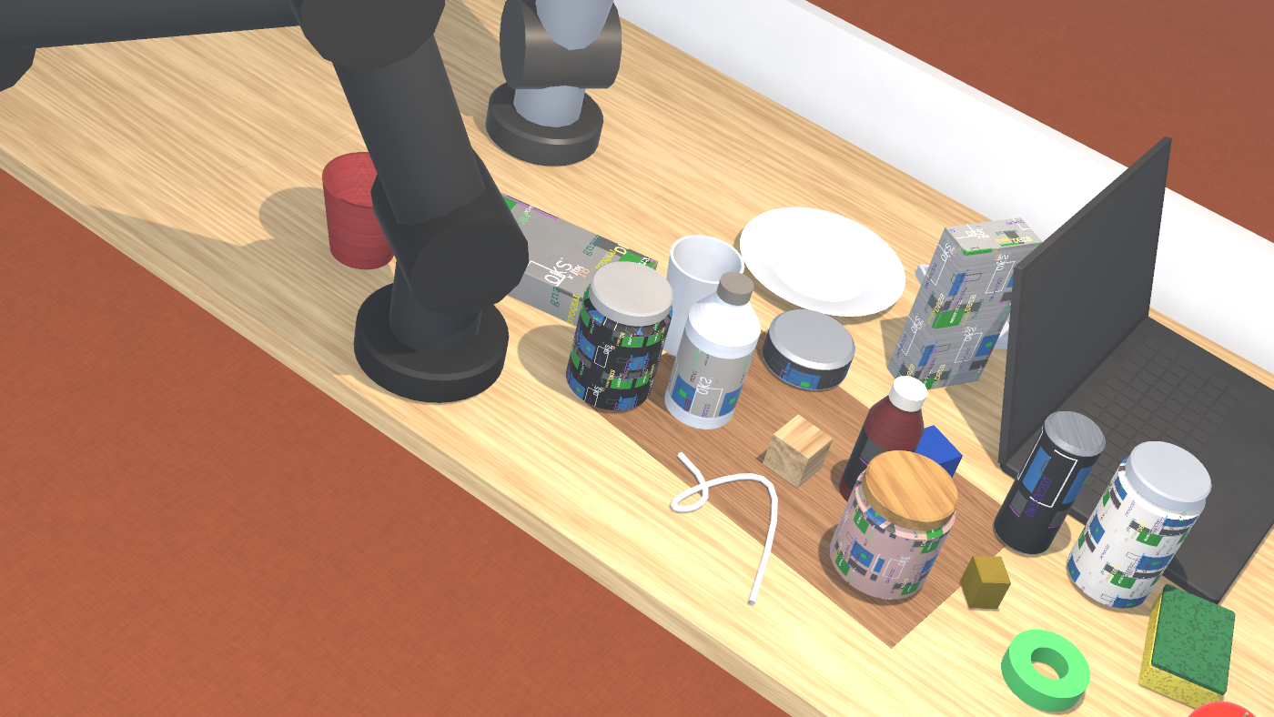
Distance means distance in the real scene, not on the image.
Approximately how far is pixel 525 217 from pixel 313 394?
0.889 m

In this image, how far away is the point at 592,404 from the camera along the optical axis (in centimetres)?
144.7

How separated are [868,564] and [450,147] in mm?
479

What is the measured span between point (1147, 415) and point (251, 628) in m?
1.129

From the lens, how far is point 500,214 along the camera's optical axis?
1.320 metres

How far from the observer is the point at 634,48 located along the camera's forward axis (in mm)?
1933

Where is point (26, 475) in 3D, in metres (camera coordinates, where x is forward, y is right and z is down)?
(2.152, -0.815, 0.156)

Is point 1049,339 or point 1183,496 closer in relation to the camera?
point 1183,496

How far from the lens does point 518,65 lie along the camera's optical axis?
5.418 feet

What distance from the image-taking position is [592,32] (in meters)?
1.629

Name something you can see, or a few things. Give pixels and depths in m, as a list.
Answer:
- block (985, 581): 1.341 m

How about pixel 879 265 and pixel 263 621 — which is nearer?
pixel 879 265

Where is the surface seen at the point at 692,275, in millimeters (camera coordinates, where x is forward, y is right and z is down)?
(1528, 53, -79)

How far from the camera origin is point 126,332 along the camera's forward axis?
2.388 m

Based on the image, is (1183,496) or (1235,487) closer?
(1183,496)

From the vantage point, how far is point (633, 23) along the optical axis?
6.476ft

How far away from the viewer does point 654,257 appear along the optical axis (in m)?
1.637

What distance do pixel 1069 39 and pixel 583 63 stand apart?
233.7cm
